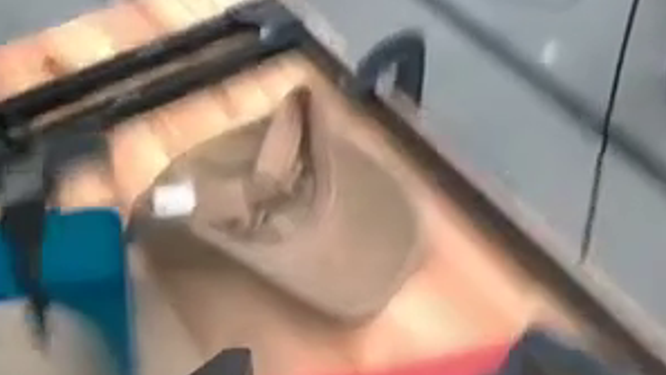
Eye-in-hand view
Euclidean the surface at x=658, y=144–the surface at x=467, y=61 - 58 cm
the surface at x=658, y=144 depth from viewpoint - 195 cm
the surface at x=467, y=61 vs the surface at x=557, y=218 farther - the surface at x=467, y=61
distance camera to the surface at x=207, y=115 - 70 cm
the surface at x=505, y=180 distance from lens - 186 cm
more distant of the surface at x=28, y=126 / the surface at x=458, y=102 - the surface at x=458, y=102
